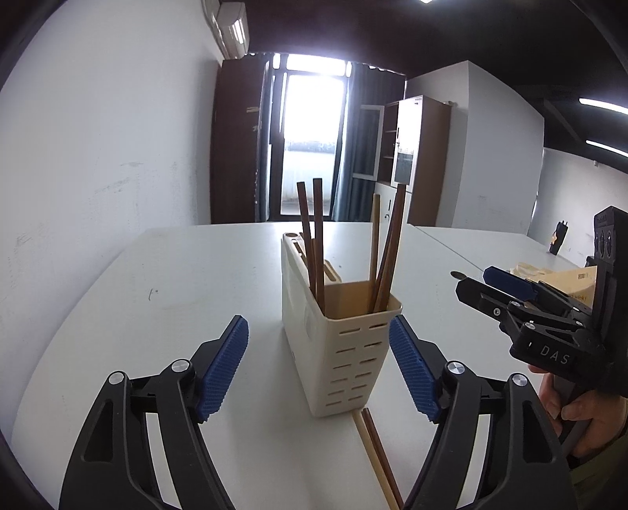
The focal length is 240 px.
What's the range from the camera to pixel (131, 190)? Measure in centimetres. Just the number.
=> 67.5
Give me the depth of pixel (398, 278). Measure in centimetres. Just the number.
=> 57.5
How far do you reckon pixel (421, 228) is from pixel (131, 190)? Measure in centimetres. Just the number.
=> 122.4
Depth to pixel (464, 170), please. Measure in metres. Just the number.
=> 1.754
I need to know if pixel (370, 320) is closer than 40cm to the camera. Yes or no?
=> yes
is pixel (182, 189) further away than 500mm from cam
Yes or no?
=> yes
